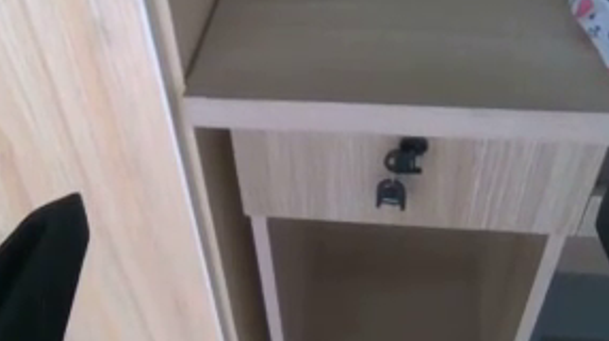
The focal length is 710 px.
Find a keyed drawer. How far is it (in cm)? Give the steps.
Position in the image: (495, 184)
Endpoints: (239, 172), (590, 190)
Apparent size = sqrt((590 - 239)^2 + (190 - 172)^2) = 351 px
Real size: about 27.9 cm
Distance = focal length * real size / apparent size = 710 * 27.9 / 351 = 56.4 cm
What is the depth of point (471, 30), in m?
0.553
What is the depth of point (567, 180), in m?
0.552
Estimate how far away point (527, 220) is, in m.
0.591
